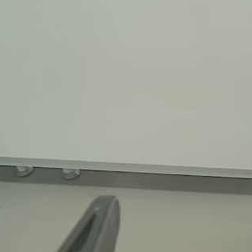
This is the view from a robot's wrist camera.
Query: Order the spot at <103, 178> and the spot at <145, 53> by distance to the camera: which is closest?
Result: The spot at <145, 53>
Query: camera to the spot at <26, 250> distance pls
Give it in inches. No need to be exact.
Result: Roughly 27 in
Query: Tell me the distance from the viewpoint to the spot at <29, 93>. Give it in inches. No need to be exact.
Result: Roughly 28 in
